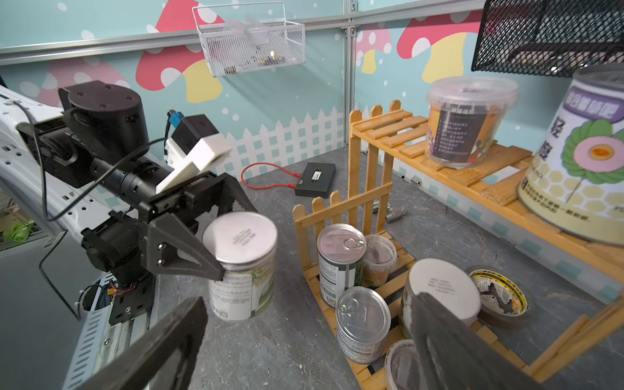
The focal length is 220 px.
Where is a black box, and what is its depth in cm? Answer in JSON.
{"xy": [313, 186], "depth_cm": 67.5}
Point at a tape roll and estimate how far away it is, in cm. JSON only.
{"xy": [508, 304], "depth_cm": 38.0}
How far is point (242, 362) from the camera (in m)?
0.348
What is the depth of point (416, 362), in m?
0.263
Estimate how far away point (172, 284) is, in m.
0.470
